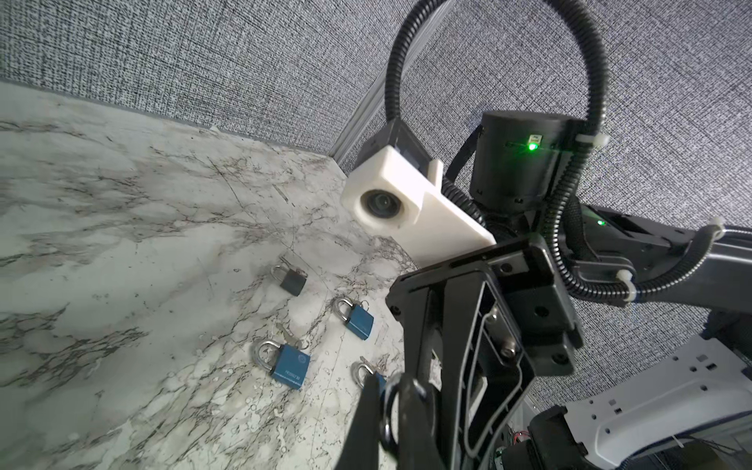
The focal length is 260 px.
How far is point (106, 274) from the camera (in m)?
0.24
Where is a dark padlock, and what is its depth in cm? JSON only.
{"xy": [293, 278], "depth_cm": 37.8}
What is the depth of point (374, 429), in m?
0.07
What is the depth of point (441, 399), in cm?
10.7
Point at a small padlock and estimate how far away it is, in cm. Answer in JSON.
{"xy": [288, 369], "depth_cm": 28.8}
